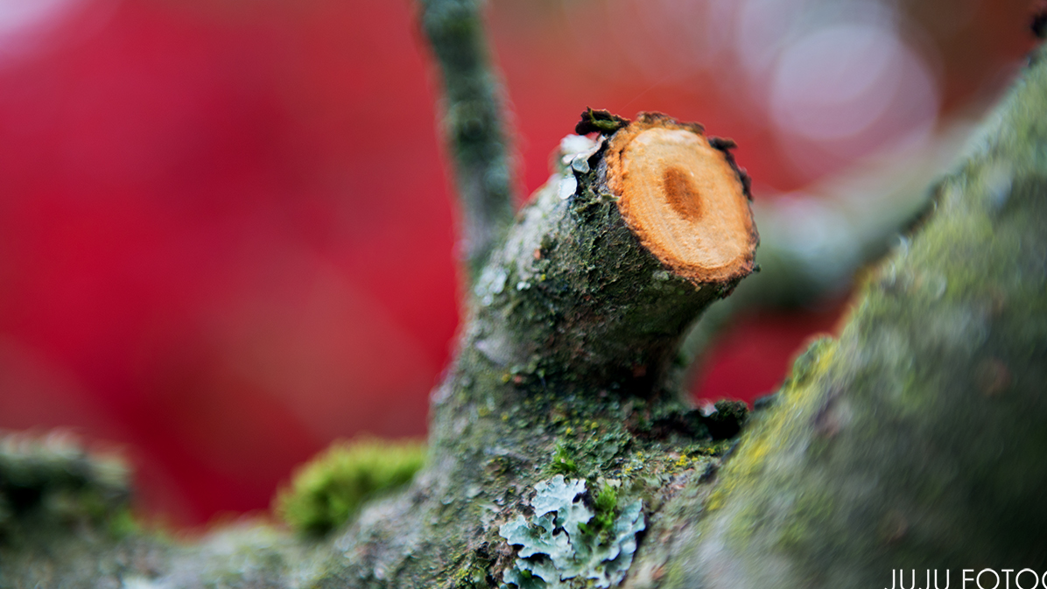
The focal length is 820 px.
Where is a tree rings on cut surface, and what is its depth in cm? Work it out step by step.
Location: (682, 199)
Edges: (628, 125), (740, 277)
Apparent size = sqrt((740 - 628)**2 + (277 - 125)**2) = 189 px
True size ~ 2.6 cm
Depth = focal length * true size / apparent size = 820 * 2.6 / 189 = 11.3 cm
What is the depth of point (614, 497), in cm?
10.9
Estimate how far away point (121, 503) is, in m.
0.186
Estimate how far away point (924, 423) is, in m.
0.082
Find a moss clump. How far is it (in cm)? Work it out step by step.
Location: (345, 480)
Edges: (279, 516), (422, 443)
Apparent size = sqrt((422 - 279)**2 + (516 - 443)**2) = 161 px
True size ~ 3.2 cm
Depth = focal length * true size / apparent size = 820 * 3.2 / 161 = 16.3 cm
